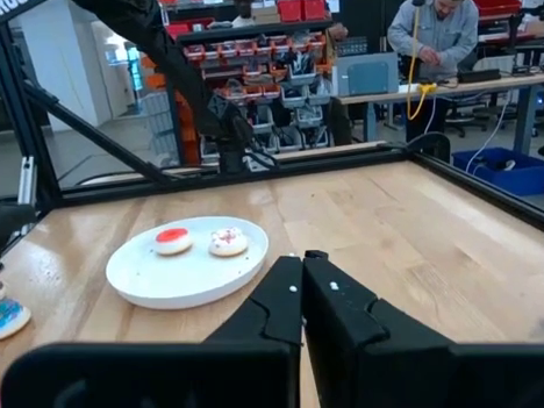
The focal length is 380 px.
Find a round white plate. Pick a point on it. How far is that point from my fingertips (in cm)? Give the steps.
Where the fingertips would meet: pixel (300, 263), depth ≈ 10.9 cm
Round white plate: pixel (174, 281), depth ≈ 43.4 cm
Forward = object depth − fingertip depth = 43.4 − 10.9 = 32.5 cm
Right of the fingertips ≈ -11.3 cm
Down from the fingertips ≈ 7.6 cm
Straight-line distance = √(forward² + right² + down²) = √(32.5² + (-11.3)² + 7.6²) = 35.2 cm
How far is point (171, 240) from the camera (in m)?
0.49
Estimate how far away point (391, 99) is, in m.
2.22
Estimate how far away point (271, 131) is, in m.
2.32
